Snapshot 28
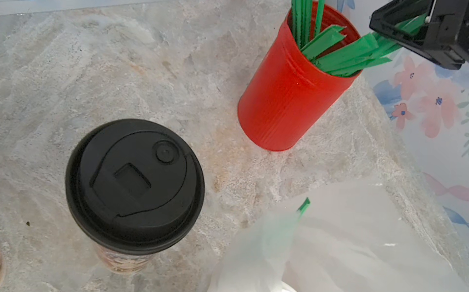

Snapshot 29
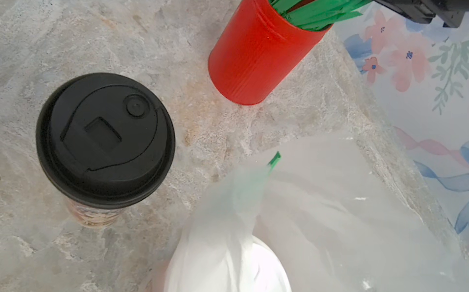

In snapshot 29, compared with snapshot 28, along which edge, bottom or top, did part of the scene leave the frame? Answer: top
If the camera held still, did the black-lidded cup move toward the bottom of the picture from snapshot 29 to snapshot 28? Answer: yes
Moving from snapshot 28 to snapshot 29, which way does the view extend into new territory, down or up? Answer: down
